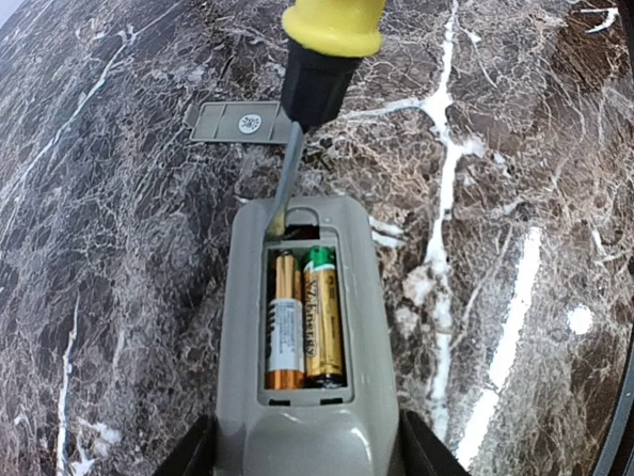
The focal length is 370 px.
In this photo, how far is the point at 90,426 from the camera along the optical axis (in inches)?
5.22

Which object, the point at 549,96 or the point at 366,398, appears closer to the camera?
the point at 366,398

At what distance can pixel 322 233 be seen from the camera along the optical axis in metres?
0.119

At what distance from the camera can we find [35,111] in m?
0.217

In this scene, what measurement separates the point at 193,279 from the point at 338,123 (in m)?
0.094

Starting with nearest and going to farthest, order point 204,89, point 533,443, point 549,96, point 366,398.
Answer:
point 366,398 → point 533,443 → point 549,96 → point 204,89

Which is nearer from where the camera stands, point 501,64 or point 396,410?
point 396,410

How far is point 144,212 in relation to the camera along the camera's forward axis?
163 millimetres

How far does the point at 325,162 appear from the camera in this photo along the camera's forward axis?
0.155 meters

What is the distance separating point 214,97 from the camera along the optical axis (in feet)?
0.589

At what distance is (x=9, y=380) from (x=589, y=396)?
28.7 cm

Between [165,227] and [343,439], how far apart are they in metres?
0.123

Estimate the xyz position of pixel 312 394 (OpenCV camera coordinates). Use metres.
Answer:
(-0.001, 0.039, 0.085)

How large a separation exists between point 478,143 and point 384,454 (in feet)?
0.421

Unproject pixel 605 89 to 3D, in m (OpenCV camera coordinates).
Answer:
(0.158, -0.080, 0.145)

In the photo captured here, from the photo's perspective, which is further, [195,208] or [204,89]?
[204,89]

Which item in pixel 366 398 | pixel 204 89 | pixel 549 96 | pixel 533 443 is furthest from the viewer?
pixel 204 89

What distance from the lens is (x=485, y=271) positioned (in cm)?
12.9

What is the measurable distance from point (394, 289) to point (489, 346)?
0.138ft

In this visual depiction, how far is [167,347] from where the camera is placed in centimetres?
14.0

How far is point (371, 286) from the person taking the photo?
0.358 feet

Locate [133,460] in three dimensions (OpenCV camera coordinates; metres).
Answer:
(-0.079, 0.097, 0.125)

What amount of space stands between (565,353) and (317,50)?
13.4 centimetres
